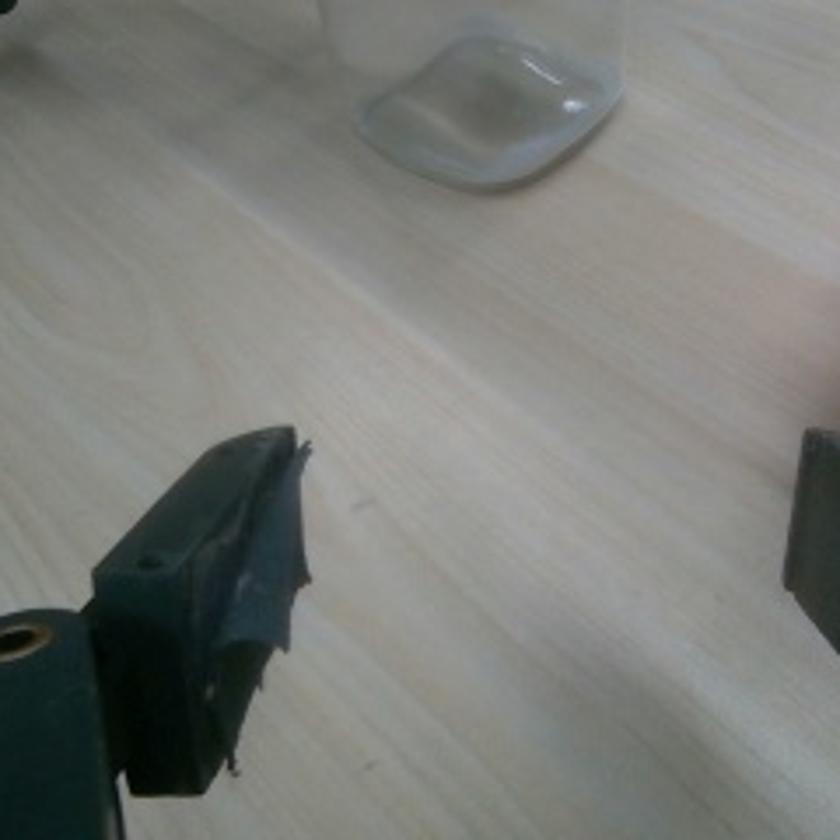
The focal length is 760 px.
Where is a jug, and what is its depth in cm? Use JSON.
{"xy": [484, 78], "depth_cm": 24.8}
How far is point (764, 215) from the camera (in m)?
0.204
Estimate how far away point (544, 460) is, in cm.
16.8
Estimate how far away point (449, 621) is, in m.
0.150
